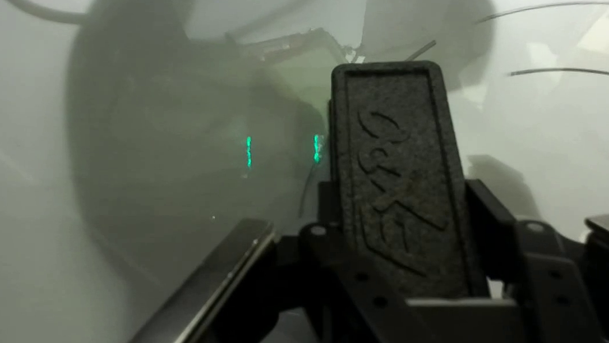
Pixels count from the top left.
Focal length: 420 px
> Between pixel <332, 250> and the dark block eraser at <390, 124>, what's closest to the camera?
pixel <332, 250>
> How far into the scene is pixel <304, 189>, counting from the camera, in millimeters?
approximately 196 mm
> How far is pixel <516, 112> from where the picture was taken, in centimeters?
approximately 20.8 cm
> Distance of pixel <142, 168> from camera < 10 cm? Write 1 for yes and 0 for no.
0
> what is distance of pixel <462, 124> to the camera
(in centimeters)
approximately 20.7 cm
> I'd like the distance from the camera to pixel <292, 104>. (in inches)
approximately 8.5 in
